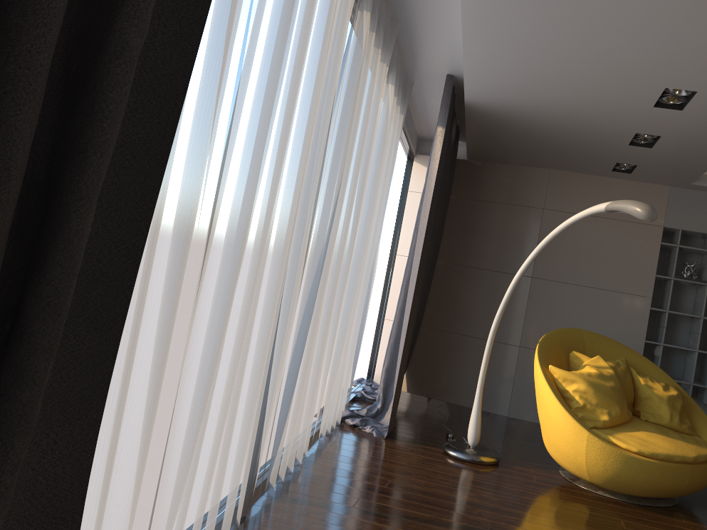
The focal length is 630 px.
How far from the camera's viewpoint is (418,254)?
451cm

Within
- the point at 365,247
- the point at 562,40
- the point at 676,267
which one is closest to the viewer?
the point at 562,40

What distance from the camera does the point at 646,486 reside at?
362 cm

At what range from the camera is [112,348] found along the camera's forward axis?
1.11m

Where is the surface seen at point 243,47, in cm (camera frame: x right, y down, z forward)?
(-31, -61, 180)

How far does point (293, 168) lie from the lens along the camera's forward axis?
245 centimetres

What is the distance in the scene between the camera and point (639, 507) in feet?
12.2

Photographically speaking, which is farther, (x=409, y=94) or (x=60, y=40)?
(x=409, y=94)

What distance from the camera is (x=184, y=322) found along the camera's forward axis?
5.87ft

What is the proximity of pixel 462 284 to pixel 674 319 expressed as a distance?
217 centimetres

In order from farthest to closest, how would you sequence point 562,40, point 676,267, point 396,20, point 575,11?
point 676,267 > point 396,20 > point 562,40 > point 575,11

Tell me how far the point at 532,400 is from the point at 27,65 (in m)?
5.82

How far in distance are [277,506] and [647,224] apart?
16.1ft

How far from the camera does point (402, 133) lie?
5.71m

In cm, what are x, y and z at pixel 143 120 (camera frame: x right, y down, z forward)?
(-36, -25, 112)

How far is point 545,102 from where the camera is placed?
417 cm

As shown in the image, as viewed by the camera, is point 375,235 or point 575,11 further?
point 375,235

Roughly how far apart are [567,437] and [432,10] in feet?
8.78

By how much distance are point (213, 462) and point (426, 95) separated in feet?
12.6

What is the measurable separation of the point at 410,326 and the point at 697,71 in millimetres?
2593

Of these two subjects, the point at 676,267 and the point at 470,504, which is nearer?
the point at 470,504

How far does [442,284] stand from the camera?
644cm

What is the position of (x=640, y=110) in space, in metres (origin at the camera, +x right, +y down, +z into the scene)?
(1.88, -1.01, 3.91)
